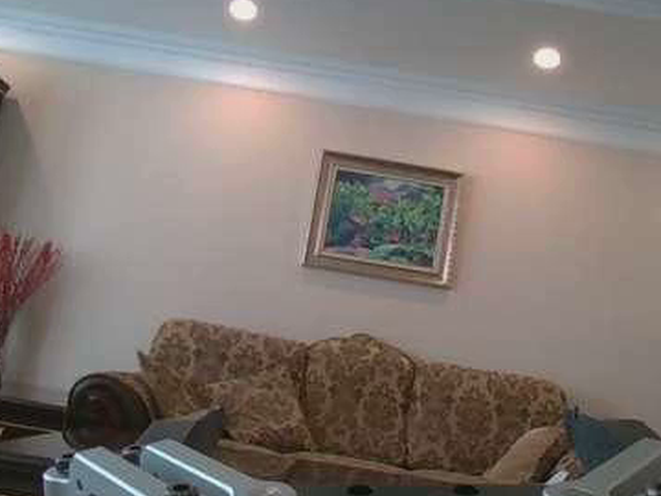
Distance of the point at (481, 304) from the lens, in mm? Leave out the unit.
3817
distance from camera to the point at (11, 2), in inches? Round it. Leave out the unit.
156
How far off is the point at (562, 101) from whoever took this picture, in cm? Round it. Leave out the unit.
399
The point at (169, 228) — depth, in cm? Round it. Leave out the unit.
390
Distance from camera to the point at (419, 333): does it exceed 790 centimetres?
Nope
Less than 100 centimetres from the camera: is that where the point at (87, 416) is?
Nope
